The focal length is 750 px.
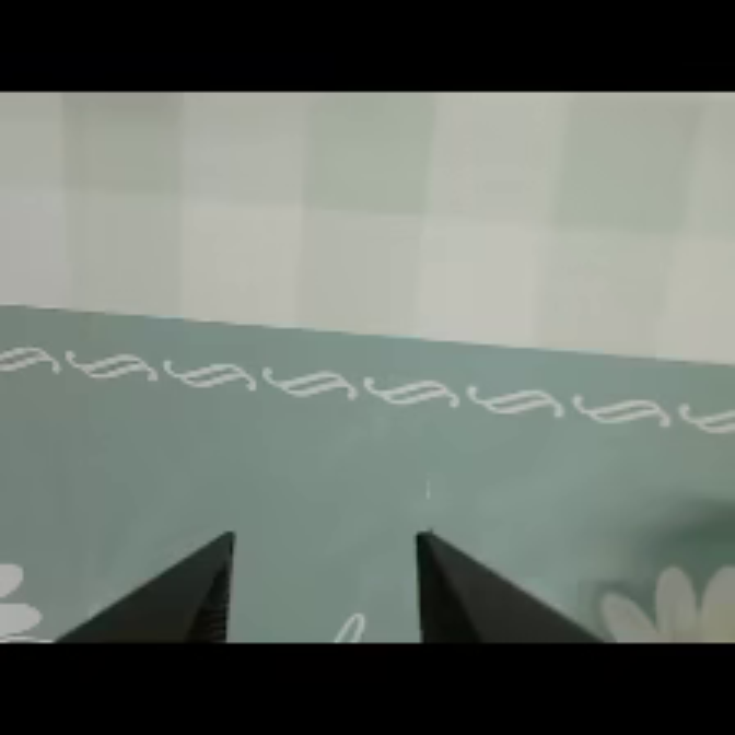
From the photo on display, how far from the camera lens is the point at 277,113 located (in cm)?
24.7

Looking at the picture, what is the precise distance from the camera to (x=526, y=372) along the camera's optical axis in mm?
262

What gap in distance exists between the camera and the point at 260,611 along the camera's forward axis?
29.2 centimetres

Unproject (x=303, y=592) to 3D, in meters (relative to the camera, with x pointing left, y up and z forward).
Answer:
(0.006, -0.070, 0.288)

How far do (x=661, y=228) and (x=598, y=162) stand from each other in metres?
0.03

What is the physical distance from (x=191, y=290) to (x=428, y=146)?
94mm

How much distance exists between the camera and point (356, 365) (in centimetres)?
26.7

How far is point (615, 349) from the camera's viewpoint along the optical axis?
0.844 ft

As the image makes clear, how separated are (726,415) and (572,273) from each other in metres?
0.07

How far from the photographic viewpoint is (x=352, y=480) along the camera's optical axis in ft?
0.91

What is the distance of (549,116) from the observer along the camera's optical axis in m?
0.24

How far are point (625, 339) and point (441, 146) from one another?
0.295ft

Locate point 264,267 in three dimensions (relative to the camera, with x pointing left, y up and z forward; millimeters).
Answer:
(19, 49, 261)

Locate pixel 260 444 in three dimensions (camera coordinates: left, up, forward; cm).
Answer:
(2.1, -1.3, 27.7)

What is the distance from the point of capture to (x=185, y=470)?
282mm

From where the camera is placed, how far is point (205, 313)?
0.27 meters

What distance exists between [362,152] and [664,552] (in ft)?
0.58

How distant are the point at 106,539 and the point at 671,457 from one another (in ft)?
0.69
